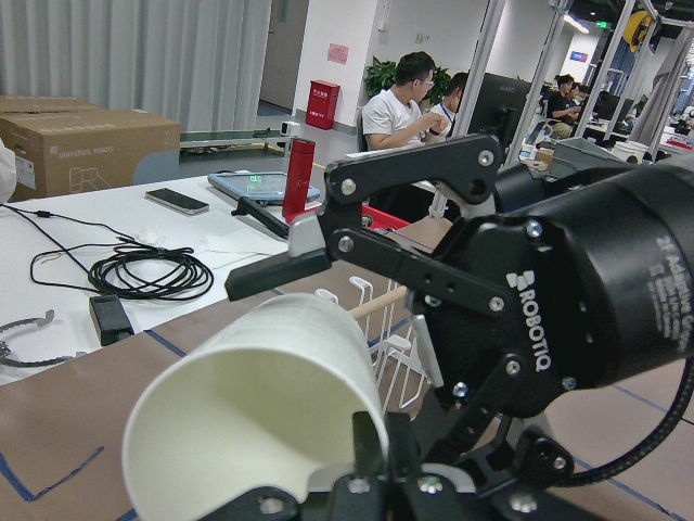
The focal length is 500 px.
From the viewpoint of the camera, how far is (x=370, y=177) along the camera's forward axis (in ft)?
0.552

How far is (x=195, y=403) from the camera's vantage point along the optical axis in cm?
18.4

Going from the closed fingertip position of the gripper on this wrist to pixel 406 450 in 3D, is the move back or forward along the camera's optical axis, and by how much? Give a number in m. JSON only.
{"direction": "back", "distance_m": 0.025}

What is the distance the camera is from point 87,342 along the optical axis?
0.776 m

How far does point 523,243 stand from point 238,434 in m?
0.128

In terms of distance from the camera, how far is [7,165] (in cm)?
134.8

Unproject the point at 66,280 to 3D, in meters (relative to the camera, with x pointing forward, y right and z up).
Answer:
(0.914, -0.520, -0.038)

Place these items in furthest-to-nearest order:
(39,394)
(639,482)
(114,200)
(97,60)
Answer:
(97,60) > (114,200) > (639,482) > (39,394)

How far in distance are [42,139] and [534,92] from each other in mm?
2249

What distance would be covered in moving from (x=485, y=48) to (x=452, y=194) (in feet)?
4.001

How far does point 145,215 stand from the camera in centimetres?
124.0

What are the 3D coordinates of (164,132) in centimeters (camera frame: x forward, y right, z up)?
(305.9, -114.2, 77.3)

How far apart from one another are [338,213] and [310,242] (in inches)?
0.55

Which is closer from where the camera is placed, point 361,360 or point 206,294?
point 361,360

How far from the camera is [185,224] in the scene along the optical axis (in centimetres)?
124.3

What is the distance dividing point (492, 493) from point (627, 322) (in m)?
0.083

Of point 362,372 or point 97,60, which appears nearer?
point 362,372

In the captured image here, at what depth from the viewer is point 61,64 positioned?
3154 millimetres

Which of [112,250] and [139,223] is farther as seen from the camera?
[139,223]

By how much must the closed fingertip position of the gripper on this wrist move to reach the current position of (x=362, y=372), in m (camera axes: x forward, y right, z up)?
(0.000, -0.008, 0.022)

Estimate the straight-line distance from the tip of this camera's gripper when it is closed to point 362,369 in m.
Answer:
0.024

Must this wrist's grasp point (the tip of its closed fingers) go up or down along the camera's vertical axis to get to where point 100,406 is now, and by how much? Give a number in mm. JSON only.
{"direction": "down", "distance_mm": 109}

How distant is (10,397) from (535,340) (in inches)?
23.28

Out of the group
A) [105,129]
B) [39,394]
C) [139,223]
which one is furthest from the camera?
[105,129]

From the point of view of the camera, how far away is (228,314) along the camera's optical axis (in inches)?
31.12

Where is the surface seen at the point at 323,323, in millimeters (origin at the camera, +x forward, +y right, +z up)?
(179, -10, -23)

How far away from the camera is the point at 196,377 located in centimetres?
18.7
